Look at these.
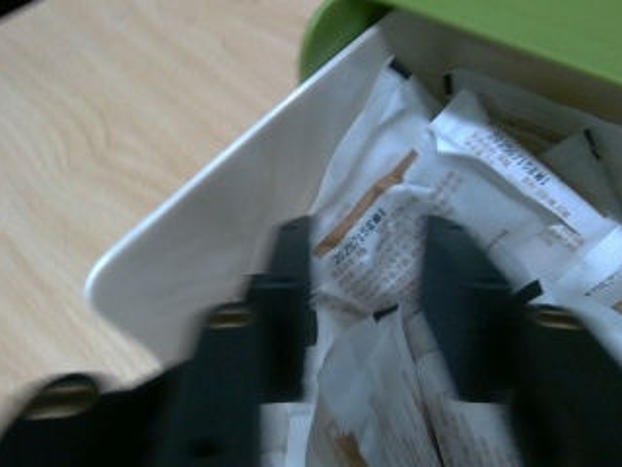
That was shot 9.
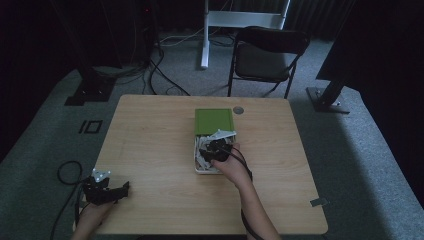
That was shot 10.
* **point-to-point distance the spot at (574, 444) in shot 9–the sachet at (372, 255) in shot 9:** 5 centimeters
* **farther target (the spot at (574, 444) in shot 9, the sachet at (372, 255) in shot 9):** the sachet at (372, 255) in shot 9
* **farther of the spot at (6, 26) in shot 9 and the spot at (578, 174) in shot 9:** the spot at (6, 26) in shot 9
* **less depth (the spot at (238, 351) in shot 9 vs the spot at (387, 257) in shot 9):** the spot at (238, 351) in shot 9
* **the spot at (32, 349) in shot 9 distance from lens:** 20 centimeters
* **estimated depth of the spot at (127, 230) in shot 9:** 23 centimeters
